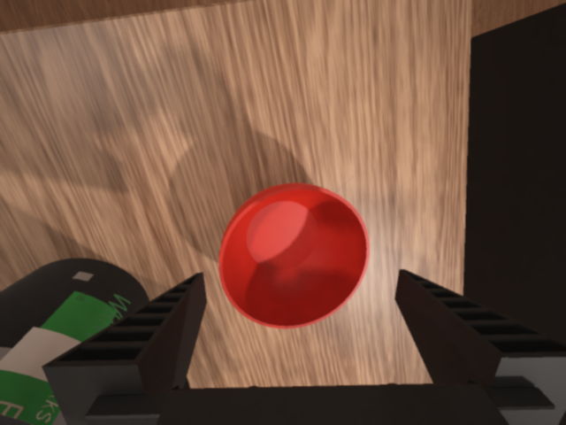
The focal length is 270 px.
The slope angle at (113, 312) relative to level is 87°.
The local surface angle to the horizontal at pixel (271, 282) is 52°.
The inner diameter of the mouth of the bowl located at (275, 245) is 3.6 inches.
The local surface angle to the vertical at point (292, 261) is 89°.
